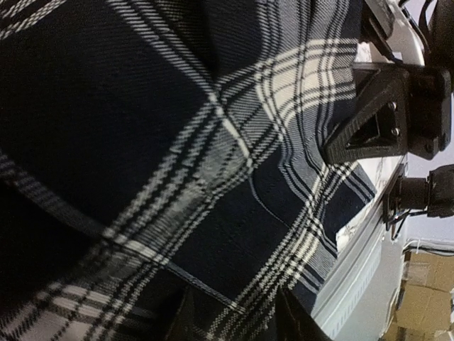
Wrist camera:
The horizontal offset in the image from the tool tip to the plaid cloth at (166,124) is 21 mm left.
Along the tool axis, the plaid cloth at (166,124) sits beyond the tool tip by 9 mm.
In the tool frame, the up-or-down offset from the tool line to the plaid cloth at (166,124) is 71 mm up.
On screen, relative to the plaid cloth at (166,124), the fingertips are lower.
